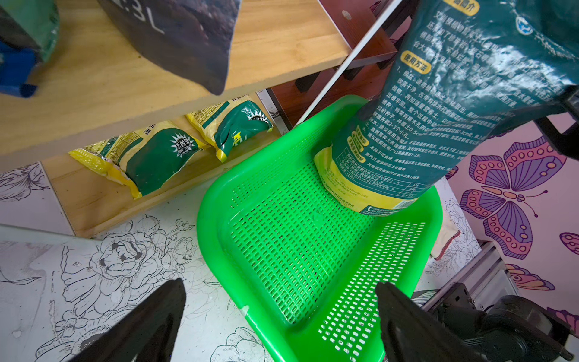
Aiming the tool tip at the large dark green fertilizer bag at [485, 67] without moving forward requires 17.5 centimetres to the right and 8.9 centimetres up.
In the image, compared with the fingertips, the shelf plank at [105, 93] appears higher.
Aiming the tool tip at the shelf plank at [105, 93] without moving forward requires 8.9 centimetres to the left and 7.7 centimetres up.
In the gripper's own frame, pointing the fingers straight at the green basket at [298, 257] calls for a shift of 3.0 centimetres to the right and 16.9 centimetres down.
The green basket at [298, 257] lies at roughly 33.0 centimetres from the camera.
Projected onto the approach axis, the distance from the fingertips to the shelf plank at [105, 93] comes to 4.9 centimetres.
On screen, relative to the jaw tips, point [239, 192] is higher.
